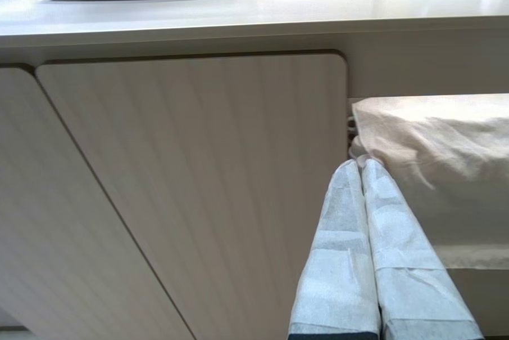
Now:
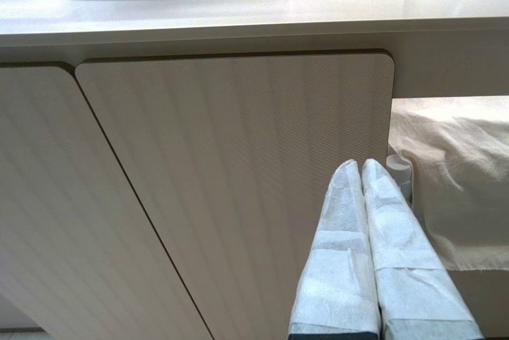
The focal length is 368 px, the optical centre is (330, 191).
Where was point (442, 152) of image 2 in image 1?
[414, 151]
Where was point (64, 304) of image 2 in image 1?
[45, 302]
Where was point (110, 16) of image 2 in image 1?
[72, 19]
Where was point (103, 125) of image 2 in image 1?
[68, 126]
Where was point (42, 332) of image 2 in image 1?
[27, 331]
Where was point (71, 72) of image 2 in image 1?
[32, 73]
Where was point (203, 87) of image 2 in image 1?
[162, 88]
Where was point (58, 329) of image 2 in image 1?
[42, 328]
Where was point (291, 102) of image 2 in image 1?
[249, 102]
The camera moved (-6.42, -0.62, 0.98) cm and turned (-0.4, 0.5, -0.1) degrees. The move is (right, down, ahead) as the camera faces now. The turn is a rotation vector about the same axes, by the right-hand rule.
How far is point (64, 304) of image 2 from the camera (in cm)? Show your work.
In image 1: (45, 302)
Lens distortion: small
Without the rotation = (45, 302) rotated by (0.4, -0.5, 0.1) degrees = (40, 299)
Disparity in x = 40 - 64 = -24 px
Pixels from centre = 40 - 330 = -290 px
Depth = (focal length * move right - pixels from centre * move ahead) / disparity = (368 * (-6.42) - (-290) * 0.98) / (-24) = (-2362.56 - (-284.2)) / (-24) = -2078.36 / (-24) = 86.6 cm
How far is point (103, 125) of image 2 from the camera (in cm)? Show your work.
In image 1: (68, 126)
Lens distortion: small
Without the rotation = (68, 126) rotated by (0.4, -0.5, 0.1) degrees = (63, 122)
Disparity in x = 63 - 103 = -40 px
Pixels from centre = 63 - 330 = -267 px
Depth = (focal length * move right - pixels from centre * move ahead) / disparity = (368 * (-6.42) - (-267) * 0.98) / (-40) = (-2362.56 - (-261.66)) / (-40) = -2100.9 / (-40) = 52.5 cm
